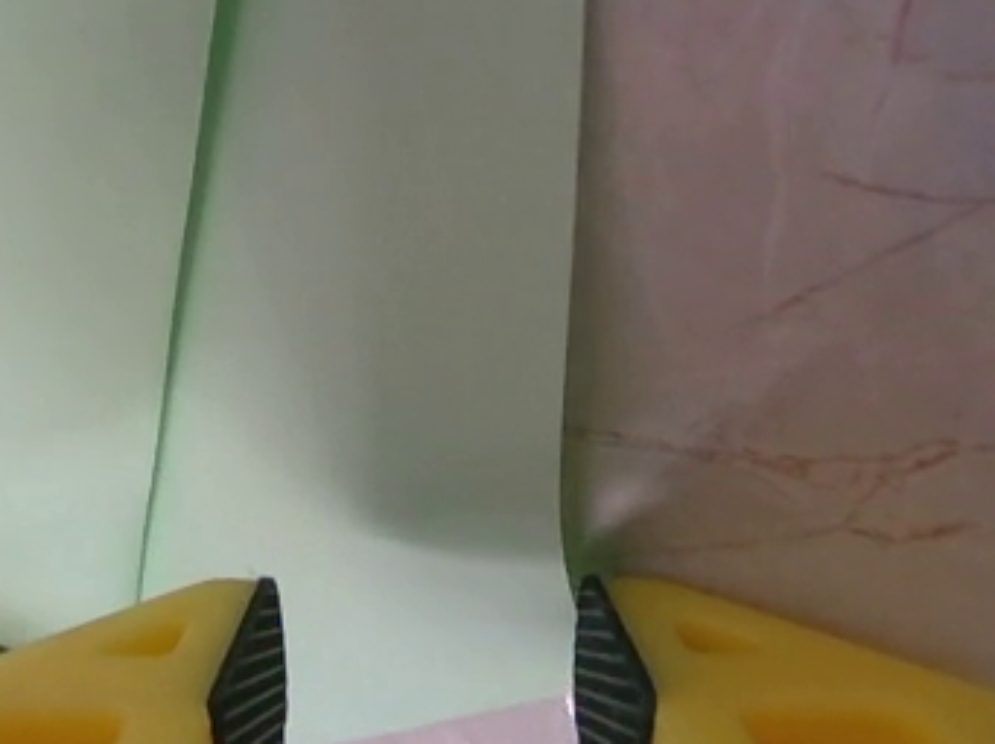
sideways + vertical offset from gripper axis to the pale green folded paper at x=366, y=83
left by 0.005 m, up by 0.044 m
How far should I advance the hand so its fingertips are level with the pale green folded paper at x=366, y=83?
0.008 m
